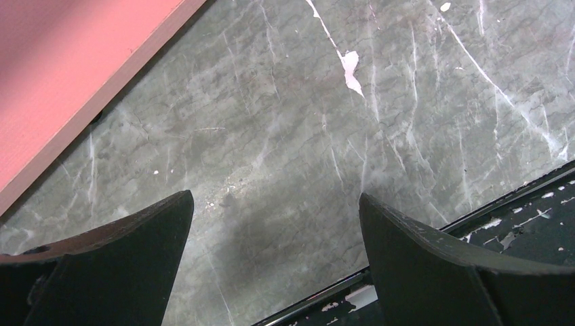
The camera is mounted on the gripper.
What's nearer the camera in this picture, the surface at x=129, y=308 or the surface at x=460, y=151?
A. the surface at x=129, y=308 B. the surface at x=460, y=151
A.
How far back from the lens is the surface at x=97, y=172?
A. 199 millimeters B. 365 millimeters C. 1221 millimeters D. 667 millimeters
A.
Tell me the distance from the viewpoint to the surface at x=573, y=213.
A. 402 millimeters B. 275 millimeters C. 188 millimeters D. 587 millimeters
C.
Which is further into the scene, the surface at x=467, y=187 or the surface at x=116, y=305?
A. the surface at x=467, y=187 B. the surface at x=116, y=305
A.
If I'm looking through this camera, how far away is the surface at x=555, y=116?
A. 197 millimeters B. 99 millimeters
A.
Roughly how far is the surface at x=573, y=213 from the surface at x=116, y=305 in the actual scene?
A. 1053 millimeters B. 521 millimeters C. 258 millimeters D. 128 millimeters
C.
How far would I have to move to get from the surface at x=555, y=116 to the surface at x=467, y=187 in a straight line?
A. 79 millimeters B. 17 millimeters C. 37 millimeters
A.
